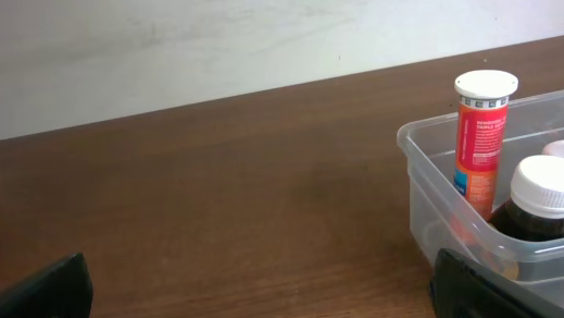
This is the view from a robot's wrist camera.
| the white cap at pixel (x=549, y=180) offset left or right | Right: 6 in |
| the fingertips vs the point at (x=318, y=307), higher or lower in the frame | Higher |
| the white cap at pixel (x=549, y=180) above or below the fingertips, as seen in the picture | Above |
